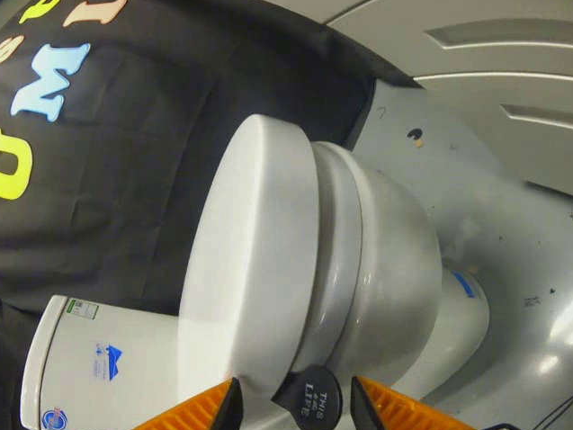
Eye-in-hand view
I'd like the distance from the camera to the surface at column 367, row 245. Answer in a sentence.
The picture puts the surface at column 367, row 245 at a depth of 18.2cm.
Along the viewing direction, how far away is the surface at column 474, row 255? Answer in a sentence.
The picture puts the surface at column 474, row 255 at a depth of 50.1cm.
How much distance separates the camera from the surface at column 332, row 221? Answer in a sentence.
Along the camera's viewing axis, the surface at column 332, row 221 is 17.9cm out.
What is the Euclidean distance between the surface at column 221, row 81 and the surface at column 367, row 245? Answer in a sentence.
A straight line from the surface at column 221, row 81 to the surface at column 367, row 245 would be 99.7cm long.
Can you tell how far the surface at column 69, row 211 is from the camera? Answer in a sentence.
The surface at column 69, row 211 is at a depth of 92.6cm.
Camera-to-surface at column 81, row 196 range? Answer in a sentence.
Measured from the camera, the surface at column 81, row 196 is 92.6cm away.
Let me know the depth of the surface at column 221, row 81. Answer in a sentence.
Relative to the camera, the surface at column 221, row 81 sits at a depth of 94.3cm.
